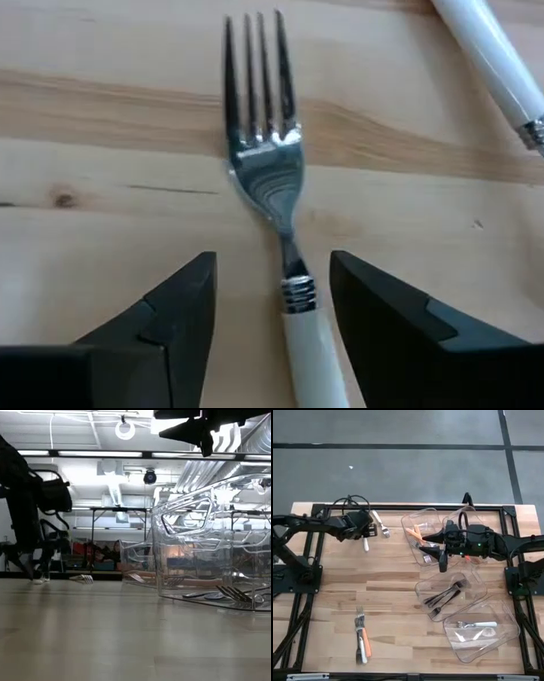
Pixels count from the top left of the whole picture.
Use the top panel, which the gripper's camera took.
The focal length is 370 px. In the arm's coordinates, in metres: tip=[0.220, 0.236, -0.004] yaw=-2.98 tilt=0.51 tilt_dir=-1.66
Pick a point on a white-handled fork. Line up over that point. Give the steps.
White-handled fork: pixel (277, 202)
Going straight down, the gripper lands at: (274, 268)
Error right in the image ≈ 0.001 m
Error up in the image ≈ 0.020 m
Image right, in the arm's axes = (cos(yaw), sin(yaw)) = (cos(-2.98), sin(-2.98)) = (-0.987, -0.161)
Image up, in the arm's axes = (-sin(yaw), cos(yaw)) = (0.161, -0.987)
Move = error right × image right + error up × image up = 0.001 × (-0.987, -0.161) + 0.020 × (0.161, -0.987) = (0.002, -0.020) m
Goal = tip + move = (0.220, 0.236) + (0.002, -0.020) = (0.222, 0.216) m
Distance to move = √(0.002² + (-0.020)²) = 0.02010 m
Lined up already (within 0.02 m)? 0.02010 ≥ 0.02, so no
